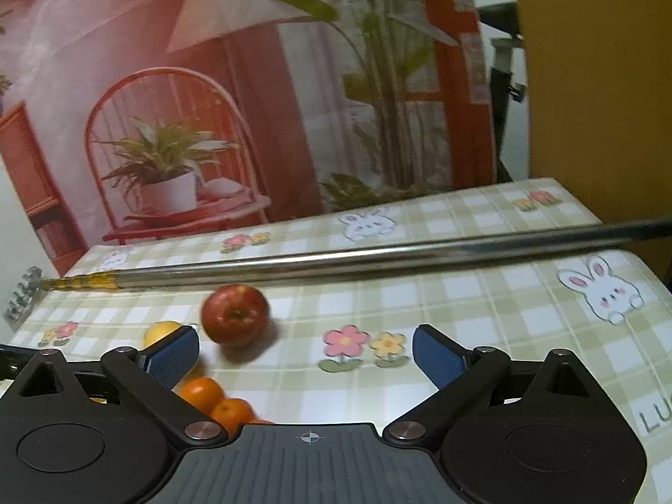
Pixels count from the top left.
Q: Estimate the red apple's real width, not how big it looks in the image.
A: About 2.6 inches
Q: From this vantage point, how far off is the red apple?
A: About 12.2 inches
